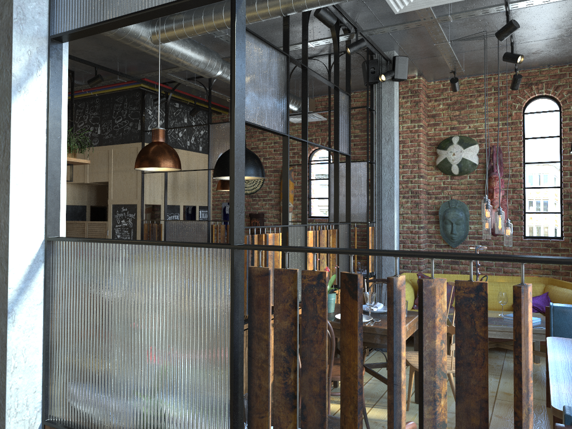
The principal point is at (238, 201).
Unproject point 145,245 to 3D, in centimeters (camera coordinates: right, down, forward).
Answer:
(-27, 12, 141)

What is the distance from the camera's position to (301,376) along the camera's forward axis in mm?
1146

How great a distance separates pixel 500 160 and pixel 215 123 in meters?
3.61

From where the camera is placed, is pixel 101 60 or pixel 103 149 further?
pixel 103 149

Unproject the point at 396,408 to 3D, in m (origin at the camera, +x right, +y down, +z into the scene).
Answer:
(0.33, 0.43, 1.03)

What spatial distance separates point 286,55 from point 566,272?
181 inches

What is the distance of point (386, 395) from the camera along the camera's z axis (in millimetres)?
4099

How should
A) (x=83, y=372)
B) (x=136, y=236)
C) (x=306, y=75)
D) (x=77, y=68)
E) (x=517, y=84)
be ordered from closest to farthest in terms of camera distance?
1. (x=83, y=372)
2. (x=306, y=75)
3. (x=517, y=84)
4. (x=77, y=68)
5. (x=136, y=236)

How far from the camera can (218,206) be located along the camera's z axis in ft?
27.6

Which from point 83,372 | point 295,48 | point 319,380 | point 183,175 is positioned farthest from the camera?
point 183,175

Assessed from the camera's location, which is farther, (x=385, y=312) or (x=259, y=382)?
(x=385, y=312)

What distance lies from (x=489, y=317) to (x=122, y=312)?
4.47m

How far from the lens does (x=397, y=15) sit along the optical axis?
4.48 m

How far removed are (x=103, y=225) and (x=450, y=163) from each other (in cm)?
495

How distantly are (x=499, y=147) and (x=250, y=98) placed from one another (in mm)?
4368

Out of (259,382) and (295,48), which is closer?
(259,382)

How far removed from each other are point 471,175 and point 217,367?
237 inches

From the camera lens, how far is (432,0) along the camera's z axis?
3.14 meters

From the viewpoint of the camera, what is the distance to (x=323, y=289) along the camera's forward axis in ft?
3.72

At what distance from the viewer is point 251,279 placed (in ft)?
4.03

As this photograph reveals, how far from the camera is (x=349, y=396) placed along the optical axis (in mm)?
1090

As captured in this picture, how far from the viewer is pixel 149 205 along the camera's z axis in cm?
713

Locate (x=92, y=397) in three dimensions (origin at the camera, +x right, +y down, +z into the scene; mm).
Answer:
(-446, 598, 1500)
